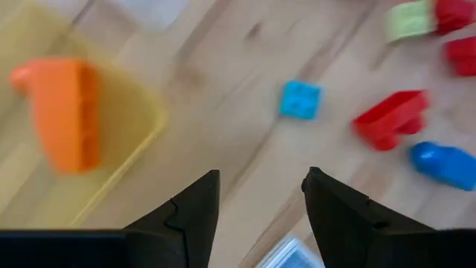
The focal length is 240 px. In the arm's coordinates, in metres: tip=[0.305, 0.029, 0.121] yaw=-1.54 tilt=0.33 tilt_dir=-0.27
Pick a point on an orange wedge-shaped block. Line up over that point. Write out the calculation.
Orange wedge-shaped block: pixel (56, 80)
Where the gripper would land: (237, 150)
Offset right in the image ≈ -0.148 m
Offset up in the image ≈ 0.063 m
Image right, in the arm's axes = (cos(yaw), sin(yaw)) = (cos(-1.54), sin(-1.54)) = (0.031, -1.000)
Image up, in the arm's axes = (-sin(yaw), cos(yaw)) = (1.000, 0.031)
Move = offset right × image right + offset up × image up = -0.148 × (0.031, -1.000) + 0.063 × (1.000, 0.031) = (0.058, 0.150) m
Goal = tip + move = (0.305, 0.029) + (0.058, 0.150) = (0.363, 0.179) m
Distance to move = √(0.058² + 0.150²) = 0.161 m
Lined up before the move (within 0.02 m)? 0.161 ≥ 0.02, so no
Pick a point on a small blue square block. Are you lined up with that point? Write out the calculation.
Small blue square block: pixel (301, 93)
Where the gripper would land: (237, 150)
Offset right in the image ≈ 0.060 m
Offset up in the image ≈ 0.056 m
Image right, in the arm's axes = (cos(yaw), sin(yaw)) = (cos(-1.54), sin(-1.54)) = (0.031, -1.000)
Image up, in the arm's axes = (-sin(yaw), cos(yaw)) = (1.000, 0.031)
Move = offset right × image right + offset up × image up = 0.060 × (0.031, -1.000) + 0.056 × (1.000, 0.031) = (0.058, -0.058) m
Goal = tip + move = (0.305, 0.029) + (0.058, -0.058) = (0.363, -0.029) m
Distance to move = √(0.058² + (-0.058)²) = 0.082 m
Lined up (within 0.02 m)? 0.082 ≥ 0.02, so no
